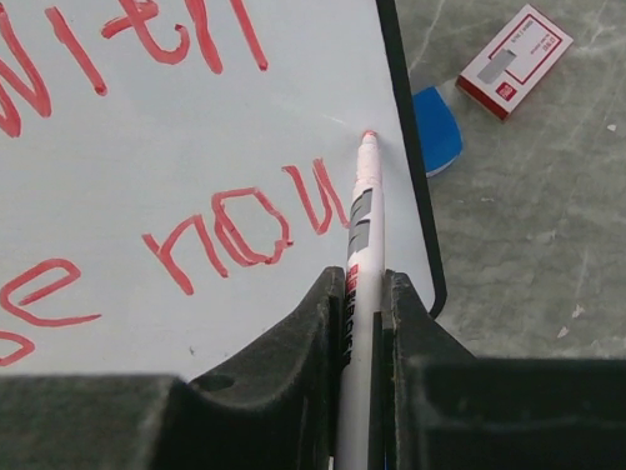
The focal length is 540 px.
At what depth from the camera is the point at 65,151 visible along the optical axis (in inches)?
6.56

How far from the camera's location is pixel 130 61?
0.15 meters

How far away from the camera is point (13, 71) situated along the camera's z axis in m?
0.15

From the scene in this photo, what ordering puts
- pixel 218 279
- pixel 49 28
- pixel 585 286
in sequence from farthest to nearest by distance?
pixel 585 286
pixel 218 279
pixel 49 28

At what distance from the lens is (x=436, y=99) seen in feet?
0.96

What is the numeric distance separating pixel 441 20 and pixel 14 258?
0.874 ft

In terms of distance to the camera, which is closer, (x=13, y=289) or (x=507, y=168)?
(x=13, y=289)

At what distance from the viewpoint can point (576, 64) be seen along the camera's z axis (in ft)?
1.04

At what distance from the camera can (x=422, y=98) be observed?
0.29m

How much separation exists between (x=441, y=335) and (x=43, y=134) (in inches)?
4.98

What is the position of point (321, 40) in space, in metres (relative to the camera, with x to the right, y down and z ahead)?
(0.003, -0.059, 0.163)

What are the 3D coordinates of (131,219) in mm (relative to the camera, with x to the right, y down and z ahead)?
(-58, -5, 185)

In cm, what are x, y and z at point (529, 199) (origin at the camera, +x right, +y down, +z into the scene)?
(12.5, -2.1, 29.9)

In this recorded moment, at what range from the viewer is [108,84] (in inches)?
6.19

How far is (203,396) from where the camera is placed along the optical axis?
0.145 feet

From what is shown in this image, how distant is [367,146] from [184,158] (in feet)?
0.19

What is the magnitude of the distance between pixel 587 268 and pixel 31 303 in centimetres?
26.5

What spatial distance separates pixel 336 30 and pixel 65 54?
74 mm

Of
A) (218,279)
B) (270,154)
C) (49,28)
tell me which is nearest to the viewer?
(49,28)

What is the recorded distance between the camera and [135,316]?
211 millimetres

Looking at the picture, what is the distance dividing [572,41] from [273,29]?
23.2cm

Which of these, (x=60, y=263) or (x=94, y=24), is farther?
(x=60, y=263)

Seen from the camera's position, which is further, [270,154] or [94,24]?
[270,154]
